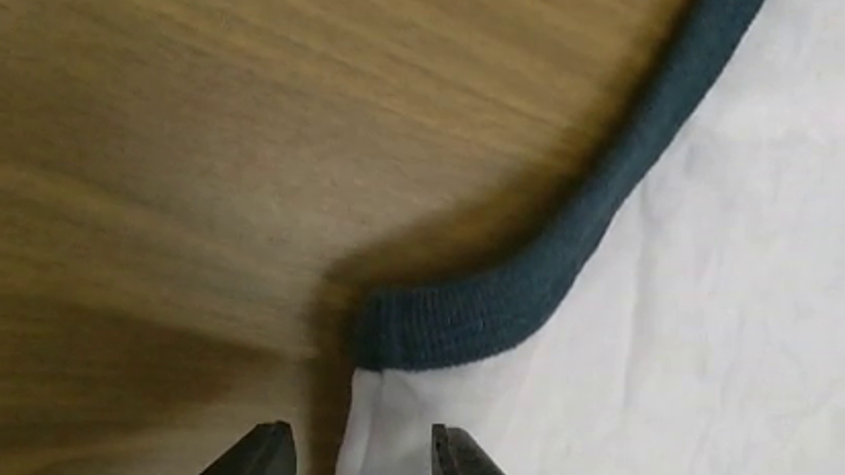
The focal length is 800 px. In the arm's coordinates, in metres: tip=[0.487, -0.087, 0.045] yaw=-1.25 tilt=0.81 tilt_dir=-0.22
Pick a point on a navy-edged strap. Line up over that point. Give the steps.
Navy-edged strap: at (465, 320)
Spot straight below the gripper: (305, 405)
Error right in the picture ~ 0.036 m
Error up in the picture ~ 0.016 m
Picture right, in the arm's axes = (cos(yaw), sin(yaw)) = (cos(-1.25), sin(-1.25)) = (0.315, -0.949)
Picture up, in the arm's axes = (-sin(yaw), cos(yaw)) = (0.949, 0.315)
Move = error right * picture right + error up * picture up = 0.036 * (0.315, -0.949) + 0.016 * (0.949, 0.315) = (0.027, -0.029) m
Goal = tip + move = (0.487, -0.087) + (0.027, -0.029) = (0.514, -0.116) m
Length of the move = sqrt(0.027**2 + (-0.029)**2) = 0.040 m
Lined up already (within 0.02 m)? 0.040 >= 0.02, so no
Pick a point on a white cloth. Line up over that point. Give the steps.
White cloth: at (784, 373)
Spot straight below the gripper: (305, 405)
Error right in the picture ~ 0.159 m
Error up in the picture ~ -0.013 m, after correcting for the viewing angle (in raw pixels, the point is above the landing spot)
Picture right, in the arm's axes = (cos(yaw), sin(yaw)) = (cos(-1.25), sin(-1.25)) = (0.315, -0.949)
Picture up, in the arm's axes = (-sin(yaw), cos(yaw)) = (0.949, 0.315)
Move = error right * picture right + error up * picture up = 0.159 * (0.315, -0.949) + (-0.013) * (0.949, 0.315) = (0.038, -0.155) m
Goal = tip + move = (0.487, -0.087) + (0.038, -0.155) = (0.525, -0.242) m
Length of the move = sqrt(0.038**2 + (-0.155)**2) = 0.160 m
Lined up already (within 0.02 m)? 0.160 >= 0.02, so no
